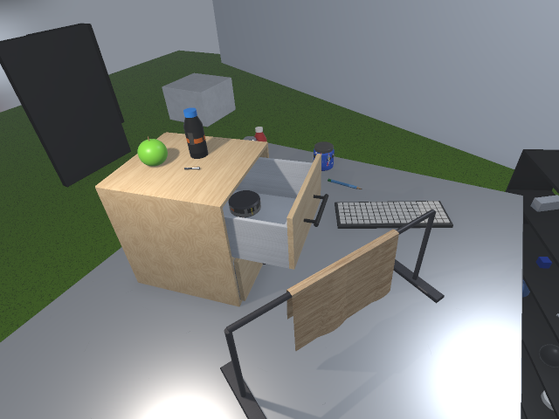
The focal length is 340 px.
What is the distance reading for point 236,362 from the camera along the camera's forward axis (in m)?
0.617

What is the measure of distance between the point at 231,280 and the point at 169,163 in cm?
32.4

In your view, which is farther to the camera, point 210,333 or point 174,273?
point 174,273

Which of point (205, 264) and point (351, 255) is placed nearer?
point (351, 255)

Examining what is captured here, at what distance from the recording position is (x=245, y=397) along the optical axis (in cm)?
69.7

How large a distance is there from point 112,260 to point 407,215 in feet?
3.074

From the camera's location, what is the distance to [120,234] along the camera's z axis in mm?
856

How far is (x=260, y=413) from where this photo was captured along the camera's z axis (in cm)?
67.2

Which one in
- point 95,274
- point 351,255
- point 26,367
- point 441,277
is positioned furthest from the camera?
point 95,274

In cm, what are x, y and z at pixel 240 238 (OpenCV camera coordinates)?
(-8.5, 6.4, 75.3)

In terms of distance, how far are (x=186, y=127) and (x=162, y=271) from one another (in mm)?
377

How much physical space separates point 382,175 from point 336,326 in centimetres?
77.0

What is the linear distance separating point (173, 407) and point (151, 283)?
1.144 feet

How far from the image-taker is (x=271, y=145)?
1601mm

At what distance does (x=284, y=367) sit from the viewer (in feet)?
2.478

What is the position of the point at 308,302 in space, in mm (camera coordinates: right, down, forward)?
(55, 175, 649)

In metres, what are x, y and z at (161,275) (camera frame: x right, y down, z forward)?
(-0.313, 0.175, 0.913)

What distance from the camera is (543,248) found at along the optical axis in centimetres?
130.4

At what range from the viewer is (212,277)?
0.846m

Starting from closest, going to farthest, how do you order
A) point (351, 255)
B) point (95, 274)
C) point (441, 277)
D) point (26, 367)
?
point (351, 255) < point (26, 367) < point (441, 277) < point (95, 274)

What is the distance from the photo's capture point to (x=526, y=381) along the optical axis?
1.241 meters

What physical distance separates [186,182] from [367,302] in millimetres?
492
